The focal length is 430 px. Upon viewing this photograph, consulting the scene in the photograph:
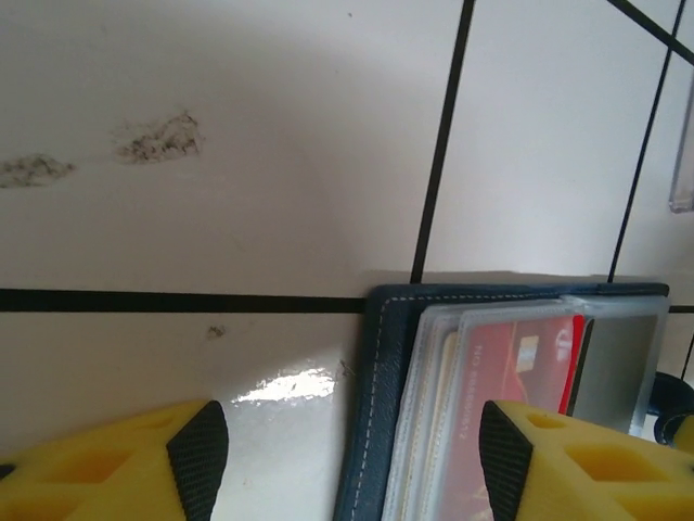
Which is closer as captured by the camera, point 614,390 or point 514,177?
point 514,177

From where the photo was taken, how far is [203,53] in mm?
76

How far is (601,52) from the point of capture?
134mm

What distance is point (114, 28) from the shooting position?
68 millimetres

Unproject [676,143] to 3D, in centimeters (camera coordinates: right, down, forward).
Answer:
(13.3, -4.8, 17.1)

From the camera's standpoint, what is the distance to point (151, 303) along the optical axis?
8.0cm

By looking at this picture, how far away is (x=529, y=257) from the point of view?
5.38 inches

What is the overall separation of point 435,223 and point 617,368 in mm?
106

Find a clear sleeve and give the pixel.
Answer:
(509, 368)

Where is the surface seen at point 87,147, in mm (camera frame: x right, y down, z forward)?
(-42, -19, 70)

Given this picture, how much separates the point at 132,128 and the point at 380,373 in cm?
7.6

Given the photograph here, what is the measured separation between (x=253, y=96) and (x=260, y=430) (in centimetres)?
7.2

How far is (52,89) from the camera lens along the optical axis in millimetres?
66

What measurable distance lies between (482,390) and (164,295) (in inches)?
3.43

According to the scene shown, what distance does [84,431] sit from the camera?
7.9 centimetres

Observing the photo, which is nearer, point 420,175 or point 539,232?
point 420,175

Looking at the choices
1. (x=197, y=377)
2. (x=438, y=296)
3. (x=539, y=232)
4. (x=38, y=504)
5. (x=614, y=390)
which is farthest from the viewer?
(x=614, y=390)

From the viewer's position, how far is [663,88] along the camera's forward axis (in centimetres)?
15.7
